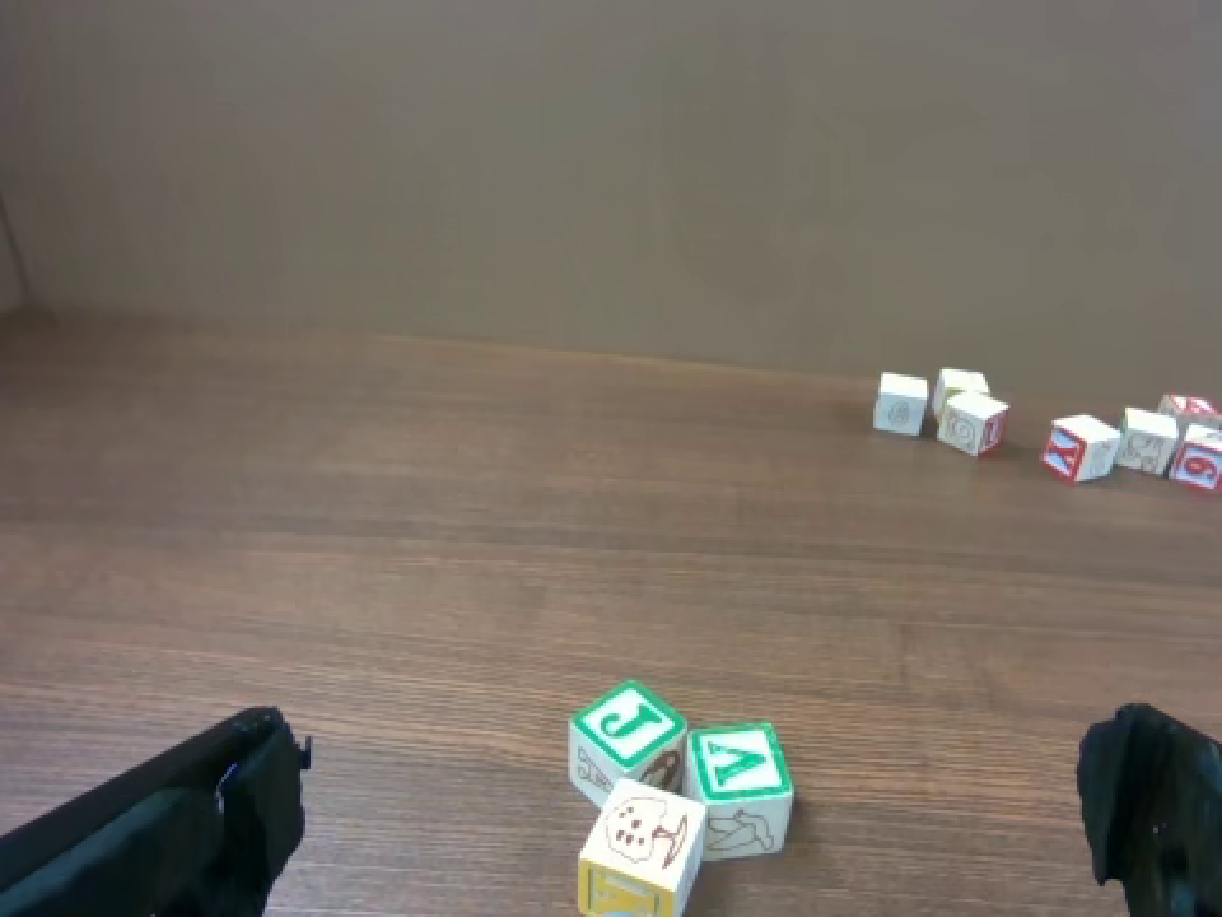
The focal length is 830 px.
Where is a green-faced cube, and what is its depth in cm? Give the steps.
Position in the image: (627, 729)
Opposite edges: (570, 752), (685, 729)
Apparent span = sqrt((685 - 570)**2 + (752 - 729)**2) = 117 px
Physical span ~ 4.0 cm
Distance = focal length * physical span / apparent span = 830 * 4.0 / 117 = 28.4 cm
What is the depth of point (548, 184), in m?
0.57
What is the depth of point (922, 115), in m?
0.54
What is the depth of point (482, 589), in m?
0.38
